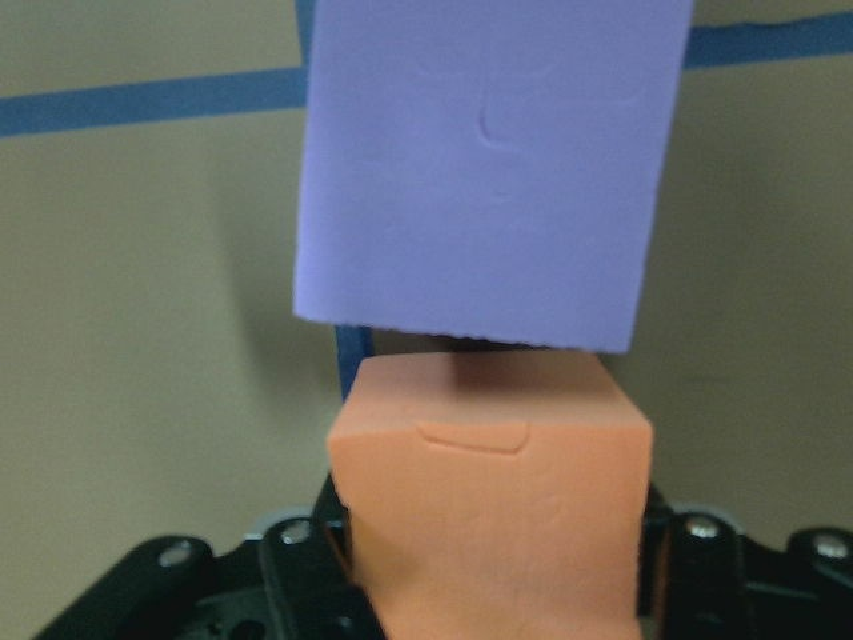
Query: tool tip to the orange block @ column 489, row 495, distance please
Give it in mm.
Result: 45 millimeters.
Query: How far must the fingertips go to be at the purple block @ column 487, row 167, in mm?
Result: 86 millimeters.
